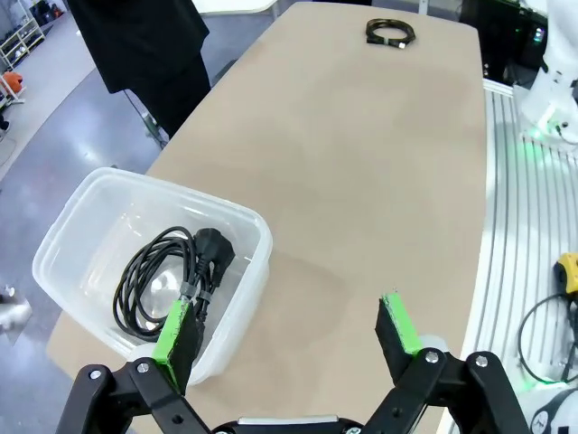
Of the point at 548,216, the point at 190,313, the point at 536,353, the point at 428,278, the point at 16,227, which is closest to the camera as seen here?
the point at 190,313

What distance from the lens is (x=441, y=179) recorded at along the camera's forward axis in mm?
499

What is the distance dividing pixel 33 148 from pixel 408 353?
3.321 metres

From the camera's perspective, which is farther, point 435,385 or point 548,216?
point 548,216

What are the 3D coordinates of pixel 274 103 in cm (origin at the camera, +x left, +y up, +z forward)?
(2.9, 24.4, 64.4)

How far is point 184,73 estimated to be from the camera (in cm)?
88.2

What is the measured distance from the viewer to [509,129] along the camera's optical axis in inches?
28.46

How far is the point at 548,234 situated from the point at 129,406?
789 mm

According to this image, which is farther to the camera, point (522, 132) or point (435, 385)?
point (522, 132)

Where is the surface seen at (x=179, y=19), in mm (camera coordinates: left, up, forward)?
(298, 554, 743)

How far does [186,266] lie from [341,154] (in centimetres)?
32.3

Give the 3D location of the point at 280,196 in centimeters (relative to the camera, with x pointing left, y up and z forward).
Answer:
(1.3, 4.1, 52.1)

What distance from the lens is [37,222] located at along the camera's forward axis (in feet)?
6.020

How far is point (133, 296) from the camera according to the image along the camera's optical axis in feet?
1.461

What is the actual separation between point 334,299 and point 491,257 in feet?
1.216

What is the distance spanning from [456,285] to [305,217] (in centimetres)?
24.3

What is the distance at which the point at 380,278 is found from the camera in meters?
0.430

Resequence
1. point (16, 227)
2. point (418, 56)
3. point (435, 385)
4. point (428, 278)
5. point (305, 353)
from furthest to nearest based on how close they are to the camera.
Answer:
point (16, 227), point (418, 56), point (428, 278), point (305, 353), point (435, 385)

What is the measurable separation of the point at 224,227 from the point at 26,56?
6.322 meters

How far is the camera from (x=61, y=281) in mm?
418

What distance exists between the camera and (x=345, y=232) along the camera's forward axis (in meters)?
0.473

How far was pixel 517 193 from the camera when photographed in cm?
62.7

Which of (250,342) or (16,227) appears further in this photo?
(16,227)
